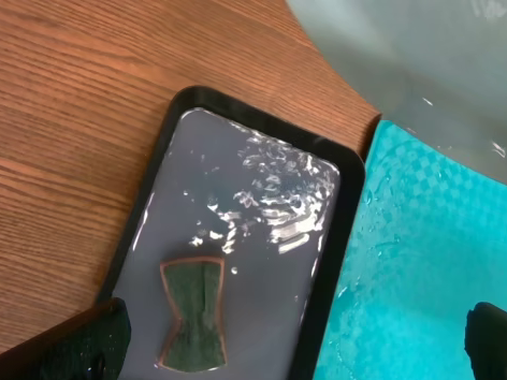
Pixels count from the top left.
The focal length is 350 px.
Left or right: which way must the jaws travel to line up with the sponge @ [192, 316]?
left
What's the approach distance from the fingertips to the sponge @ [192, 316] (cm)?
13.9
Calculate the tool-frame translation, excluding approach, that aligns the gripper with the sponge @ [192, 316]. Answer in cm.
left 8.6 / down 14.1
